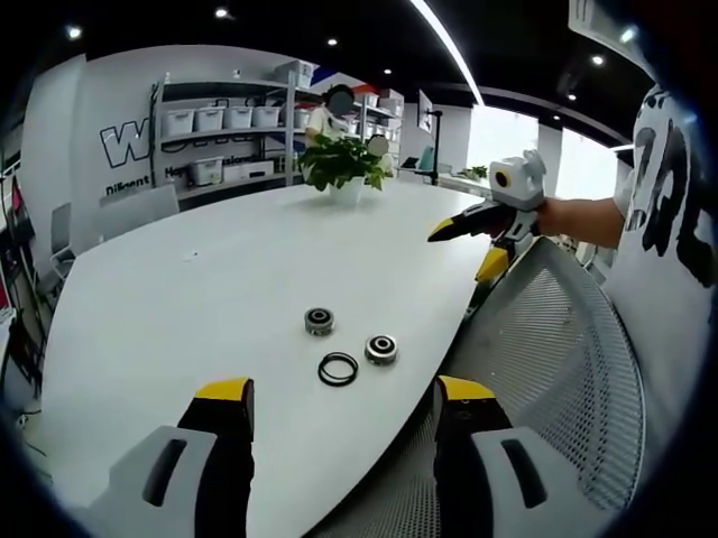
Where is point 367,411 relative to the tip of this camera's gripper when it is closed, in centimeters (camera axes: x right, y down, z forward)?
(0.9, 9.0, 10.7)

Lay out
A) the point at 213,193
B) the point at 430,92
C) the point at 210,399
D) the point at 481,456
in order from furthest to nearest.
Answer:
the point at 430,92
the point at 213,193
the point at 210,399
the point at 481,456

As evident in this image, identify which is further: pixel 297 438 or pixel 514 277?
pixel 514 277

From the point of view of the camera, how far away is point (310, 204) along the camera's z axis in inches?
37.85

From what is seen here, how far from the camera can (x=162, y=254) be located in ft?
1.66

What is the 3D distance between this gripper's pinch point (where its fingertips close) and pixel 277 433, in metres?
0.15

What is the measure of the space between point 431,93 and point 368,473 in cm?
618.7

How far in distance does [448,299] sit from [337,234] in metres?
0.37

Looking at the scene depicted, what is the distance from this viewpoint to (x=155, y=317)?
0.995 ft

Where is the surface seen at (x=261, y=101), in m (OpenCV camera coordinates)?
(-1.166, -2.134, 2.220)

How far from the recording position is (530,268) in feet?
0.90

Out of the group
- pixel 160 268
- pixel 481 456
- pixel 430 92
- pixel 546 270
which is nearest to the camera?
pixel 481 456

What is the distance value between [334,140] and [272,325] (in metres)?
0.85

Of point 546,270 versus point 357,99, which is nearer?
point 546,270

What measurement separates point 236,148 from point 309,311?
2857 millimetres

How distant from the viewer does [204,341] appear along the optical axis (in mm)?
284

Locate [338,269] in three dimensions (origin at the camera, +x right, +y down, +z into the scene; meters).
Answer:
(-0.036, -0.007, 0.487)

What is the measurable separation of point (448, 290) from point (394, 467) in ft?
1.12

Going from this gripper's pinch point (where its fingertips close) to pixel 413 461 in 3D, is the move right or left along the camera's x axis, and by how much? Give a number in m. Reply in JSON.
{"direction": "right", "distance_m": 0.052}

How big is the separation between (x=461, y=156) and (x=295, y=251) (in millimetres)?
5235

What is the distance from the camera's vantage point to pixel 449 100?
412.7cm

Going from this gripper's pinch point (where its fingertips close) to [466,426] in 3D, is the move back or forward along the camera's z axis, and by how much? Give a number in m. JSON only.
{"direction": "back", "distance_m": 0.052}

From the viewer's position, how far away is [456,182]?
292.2cm

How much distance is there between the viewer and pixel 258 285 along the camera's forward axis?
16.52 inches

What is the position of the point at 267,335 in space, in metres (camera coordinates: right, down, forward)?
(-0.124, 0.088, 0.311)

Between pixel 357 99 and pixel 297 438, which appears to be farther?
pixel 357 99

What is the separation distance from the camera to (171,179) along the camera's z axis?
5.920 feet
